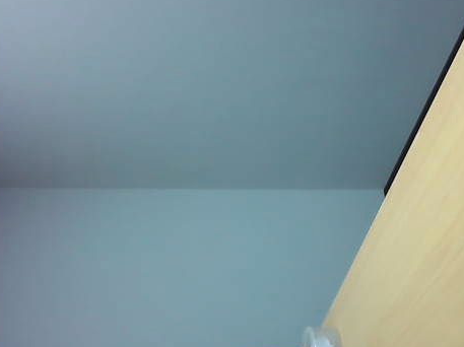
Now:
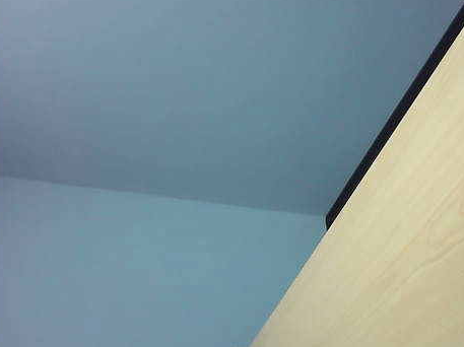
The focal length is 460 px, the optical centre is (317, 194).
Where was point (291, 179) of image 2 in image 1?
[344, 155]
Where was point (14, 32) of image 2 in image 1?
[68, 54]
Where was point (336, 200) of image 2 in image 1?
[392, 171]
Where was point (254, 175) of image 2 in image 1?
[307, 156]
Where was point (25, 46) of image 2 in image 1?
[80, 65]
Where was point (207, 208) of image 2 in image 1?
[267, 195]
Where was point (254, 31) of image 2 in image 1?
[288, 15]
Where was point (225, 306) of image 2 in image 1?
[296, 287]
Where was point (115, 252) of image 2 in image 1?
[188, 246]
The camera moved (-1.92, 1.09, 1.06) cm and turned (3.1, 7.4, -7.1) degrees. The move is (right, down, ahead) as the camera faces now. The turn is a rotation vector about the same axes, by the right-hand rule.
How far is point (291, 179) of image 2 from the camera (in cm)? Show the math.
In image 1: (344, 155)
Lens distortion: small
Without the rotation = (344, 155) rotated by (-3.1, -7.4, 7.1) degrees = (288, 180)
Disparity in x = 288 - 291 = -3 px, too small to triangulate
Depth by eye ≈ 247.1 cm
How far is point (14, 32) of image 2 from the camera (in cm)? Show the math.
In image 1: (68, 54)
Lens distortion: small
Without the rotation = (68, 54) rotated by (-3.1, -7.4, 7.1) degrees = (10, 36)
Disparity in x = 10 - 14 = -4 px, too small to triangulate
Depth by eye ≈ 166.2 cm
